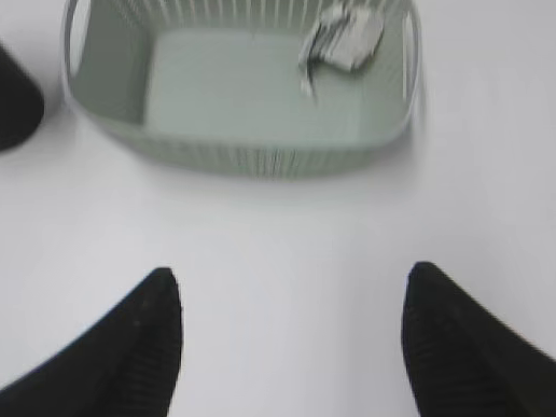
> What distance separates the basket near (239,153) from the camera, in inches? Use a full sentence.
Relative to the camera, the basket near (239,153) sits at a depth of 12.2 in.
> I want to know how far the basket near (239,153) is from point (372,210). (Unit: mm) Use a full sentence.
The direct distance between the basket near (239,153) and point (372,210) works out to 113 mm.
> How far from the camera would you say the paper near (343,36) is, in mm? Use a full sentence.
In camera coordinates, the paper near (343,36) has a depth of 361 mm.
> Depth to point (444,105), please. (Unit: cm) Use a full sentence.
Seen from the camera, point (444,105) lies at a depth of 39.2 cm.
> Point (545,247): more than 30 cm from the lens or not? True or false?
True.
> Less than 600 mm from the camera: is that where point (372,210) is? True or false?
True.
